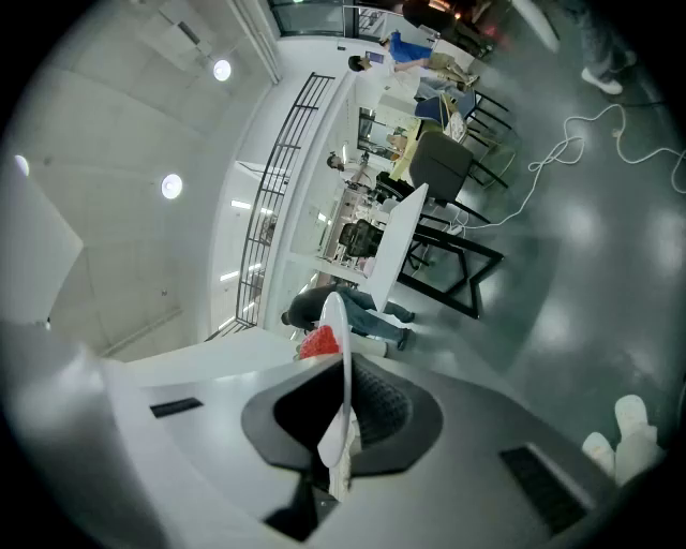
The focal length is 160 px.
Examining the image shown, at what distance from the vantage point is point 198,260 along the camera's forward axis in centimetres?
382.1

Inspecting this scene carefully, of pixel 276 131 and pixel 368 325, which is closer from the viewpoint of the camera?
pixel 368 325

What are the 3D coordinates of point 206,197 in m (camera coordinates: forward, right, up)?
(3.377, -3.846, 2.114)

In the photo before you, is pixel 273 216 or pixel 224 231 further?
pixel 224 231

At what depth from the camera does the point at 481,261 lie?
108.3 cm

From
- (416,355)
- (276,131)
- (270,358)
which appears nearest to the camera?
(416,355)

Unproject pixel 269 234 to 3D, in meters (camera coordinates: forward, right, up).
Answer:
(4.067, -2.077, 1.094)

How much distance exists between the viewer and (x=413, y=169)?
34.02 inches

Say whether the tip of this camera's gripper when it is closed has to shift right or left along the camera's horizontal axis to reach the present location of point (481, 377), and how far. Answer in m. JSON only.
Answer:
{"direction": "right", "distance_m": 0.825}

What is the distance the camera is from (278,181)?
148.06 inches

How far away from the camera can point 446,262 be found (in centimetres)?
155.5

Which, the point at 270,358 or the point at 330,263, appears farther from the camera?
the point at 330,263

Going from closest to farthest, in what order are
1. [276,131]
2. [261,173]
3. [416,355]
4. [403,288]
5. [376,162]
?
[416,355] < [403,288] < [276,131] < [261,173] < [376,162]

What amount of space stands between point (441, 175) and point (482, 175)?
0.861 metres

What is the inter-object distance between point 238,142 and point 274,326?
5612 millimetres

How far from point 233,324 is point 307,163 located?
5.187 meters

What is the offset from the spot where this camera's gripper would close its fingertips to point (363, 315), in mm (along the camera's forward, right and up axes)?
(1642, 198, -399)

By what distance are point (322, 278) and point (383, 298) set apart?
702.3 centimetres

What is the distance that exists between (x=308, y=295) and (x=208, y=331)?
586.7 cm

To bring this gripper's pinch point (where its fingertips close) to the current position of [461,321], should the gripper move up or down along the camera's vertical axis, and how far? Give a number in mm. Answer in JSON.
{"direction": "down", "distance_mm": 314}

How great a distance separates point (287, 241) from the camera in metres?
3.880

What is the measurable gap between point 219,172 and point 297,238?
3041mm

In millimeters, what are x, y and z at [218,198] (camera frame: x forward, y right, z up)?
(3727, -3725, 2205)

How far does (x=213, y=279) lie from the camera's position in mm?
5130

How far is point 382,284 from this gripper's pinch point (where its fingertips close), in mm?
877

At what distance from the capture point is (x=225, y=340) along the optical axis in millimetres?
1841

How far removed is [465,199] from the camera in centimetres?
143.8
